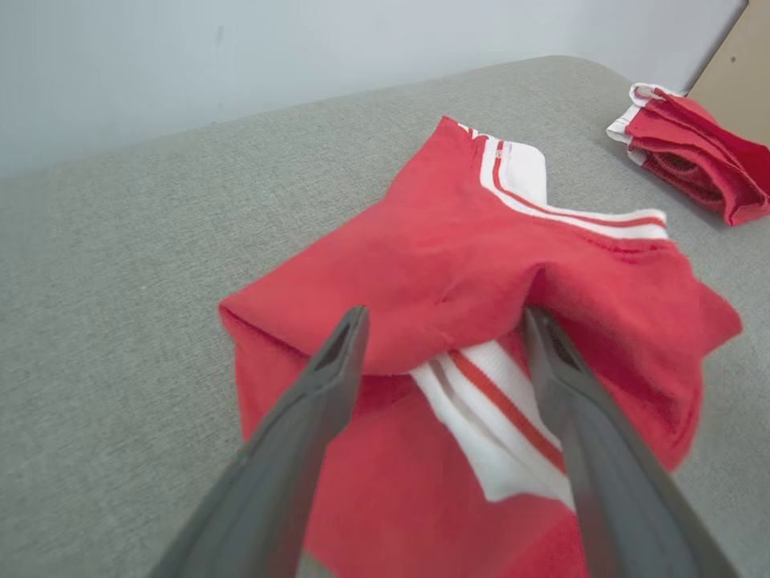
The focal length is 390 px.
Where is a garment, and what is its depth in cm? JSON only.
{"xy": [719, 167], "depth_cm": 28.6}
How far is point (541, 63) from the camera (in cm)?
46.4
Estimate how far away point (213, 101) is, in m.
0.386
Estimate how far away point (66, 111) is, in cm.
31.5
